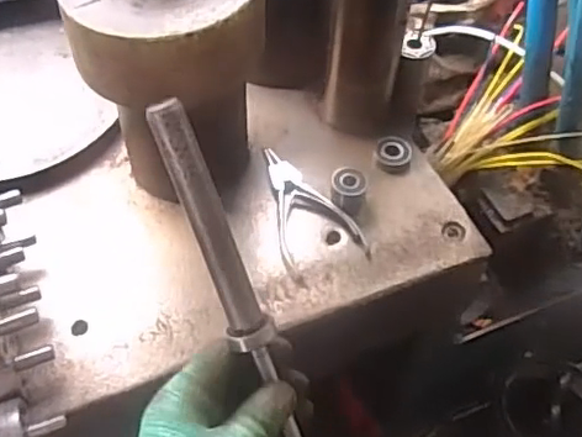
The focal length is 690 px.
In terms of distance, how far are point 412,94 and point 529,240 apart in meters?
0.257

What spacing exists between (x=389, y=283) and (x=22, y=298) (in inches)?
11.60

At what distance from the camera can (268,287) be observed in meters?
0.577

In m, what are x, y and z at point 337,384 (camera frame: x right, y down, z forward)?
(0.049, 0.186, 0.811)

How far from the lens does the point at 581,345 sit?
3.333 feet

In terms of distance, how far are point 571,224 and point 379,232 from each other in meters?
0.258

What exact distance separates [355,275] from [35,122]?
335mm

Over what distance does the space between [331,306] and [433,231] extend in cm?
11.7

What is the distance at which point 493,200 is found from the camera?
738 millimetres

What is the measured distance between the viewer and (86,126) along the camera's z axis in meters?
0.644

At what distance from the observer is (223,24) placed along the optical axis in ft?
1.467

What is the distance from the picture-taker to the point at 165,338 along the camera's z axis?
1.805ft

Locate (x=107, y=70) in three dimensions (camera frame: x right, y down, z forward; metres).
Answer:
(-0.127, -0.102, 0.460)

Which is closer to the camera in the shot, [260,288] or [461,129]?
[260,288]

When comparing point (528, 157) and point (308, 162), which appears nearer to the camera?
point (308, 162)

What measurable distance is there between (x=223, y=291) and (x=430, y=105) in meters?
0.507

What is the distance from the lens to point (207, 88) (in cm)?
48.1

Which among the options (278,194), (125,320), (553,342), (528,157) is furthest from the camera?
(553,342)

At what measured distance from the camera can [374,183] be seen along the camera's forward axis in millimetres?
643

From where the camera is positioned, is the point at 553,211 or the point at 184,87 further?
the point at 553,211

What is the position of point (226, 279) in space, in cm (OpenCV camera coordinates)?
(-4.0, 3.6, 41.6)

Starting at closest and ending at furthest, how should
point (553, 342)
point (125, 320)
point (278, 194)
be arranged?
1. point (125, 320)
2. point (278, 194)
3. point (553, 342)

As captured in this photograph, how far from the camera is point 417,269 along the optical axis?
593 millimetres
